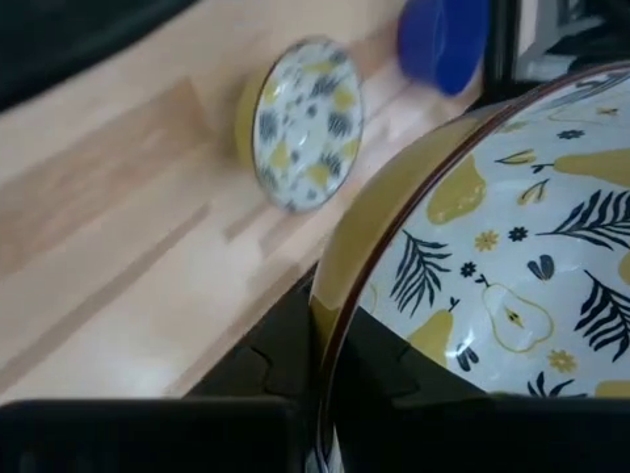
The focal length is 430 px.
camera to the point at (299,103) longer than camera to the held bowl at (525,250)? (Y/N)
Y

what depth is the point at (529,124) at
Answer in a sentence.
The point at (529,124) lies at roughly 11.6 cm from the camera.

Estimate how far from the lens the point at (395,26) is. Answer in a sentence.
The point at (395,26) appears at a camera distance of 44.2 cm.

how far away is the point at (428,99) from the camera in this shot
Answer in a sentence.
The range from the camera to the point at (428,99) is 53.6 cm.

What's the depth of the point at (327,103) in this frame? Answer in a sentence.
Looking through the camera, the point at (327,103) is about 34.5 cm away.

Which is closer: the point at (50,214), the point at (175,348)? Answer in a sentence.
Of the point at (50,214) and the point at (175,348), the camera is closer to the point at (50,214).

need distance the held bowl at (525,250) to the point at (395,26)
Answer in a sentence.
The Euclidean distance from the held bowl at (525,250) to the point at (395,26) measures 36.8 cm.

